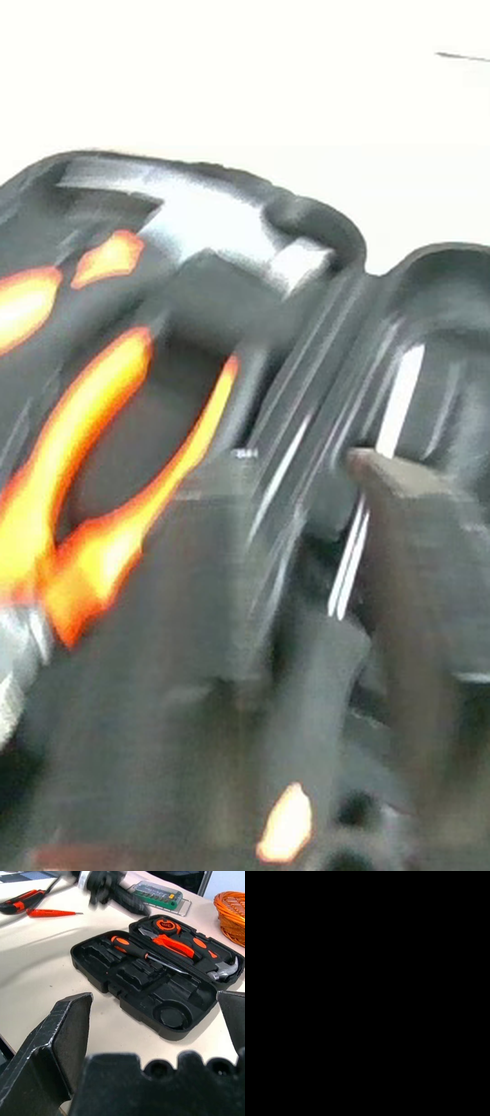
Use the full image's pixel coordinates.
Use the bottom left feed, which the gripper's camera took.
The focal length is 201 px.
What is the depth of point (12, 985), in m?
0.300
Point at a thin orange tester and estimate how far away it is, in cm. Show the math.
Location: (52, 912)
Opposite edges: (26, 913), (82, 913)
Span in the image = 82 - 26 = 56 px
True span: about 12.3 cm
Distance from the camera = focal length * true span / span in the image = 201 * 12.3 / 56 = 44.1 cm
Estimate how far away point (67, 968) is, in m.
0.345
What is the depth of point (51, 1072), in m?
0.060
